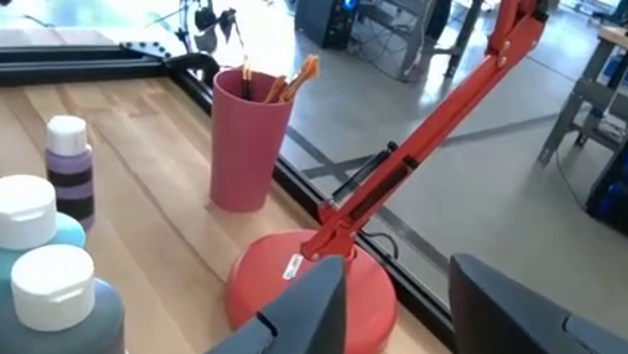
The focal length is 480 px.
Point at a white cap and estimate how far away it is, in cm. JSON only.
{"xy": [53, 272], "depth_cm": 17.9}
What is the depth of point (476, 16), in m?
3.593
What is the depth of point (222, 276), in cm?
42.0
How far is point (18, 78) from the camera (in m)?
0.573
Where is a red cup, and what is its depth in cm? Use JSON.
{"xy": [250, 122], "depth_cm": 43.4}
